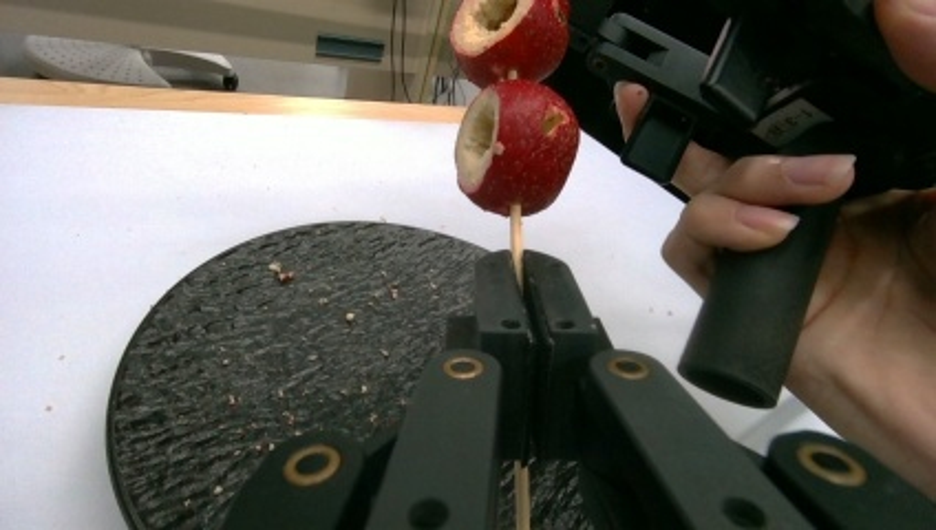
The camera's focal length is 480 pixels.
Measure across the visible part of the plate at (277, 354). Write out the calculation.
Actual span ~ 19.6 cm
Edges: (109, 453), (476, 245)
Span in the image = sqrt((476 - 109)**2 + (453 - 245)**2) = 422 px
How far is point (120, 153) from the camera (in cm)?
30.3
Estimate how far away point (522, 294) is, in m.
0.093
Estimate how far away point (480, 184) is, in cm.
10.0
